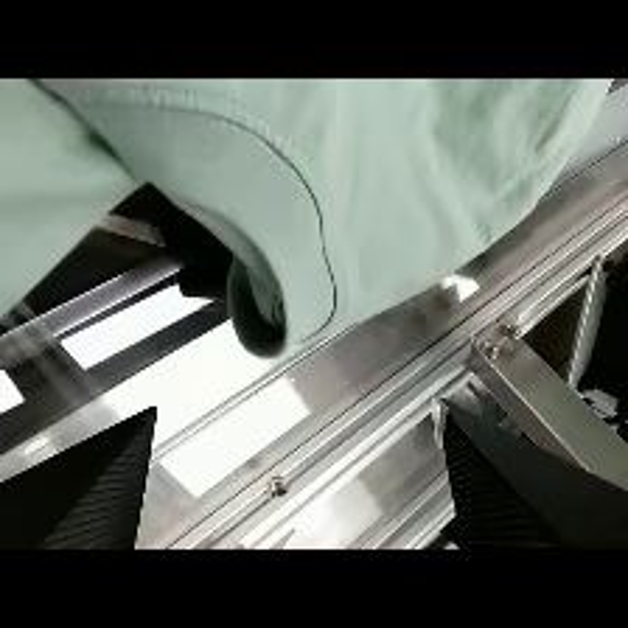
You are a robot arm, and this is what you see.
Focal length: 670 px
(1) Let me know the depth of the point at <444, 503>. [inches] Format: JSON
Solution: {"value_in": 17.0}
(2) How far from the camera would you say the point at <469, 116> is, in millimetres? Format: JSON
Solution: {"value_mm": 259}
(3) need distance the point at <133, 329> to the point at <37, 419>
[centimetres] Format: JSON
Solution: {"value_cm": 4.0}
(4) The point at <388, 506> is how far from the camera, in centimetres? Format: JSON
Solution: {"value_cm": 40.0}
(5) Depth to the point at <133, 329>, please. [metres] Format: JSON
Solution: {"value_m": 0.217}
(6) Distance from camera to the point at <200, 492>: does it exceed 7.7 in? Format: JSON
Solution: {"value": true}
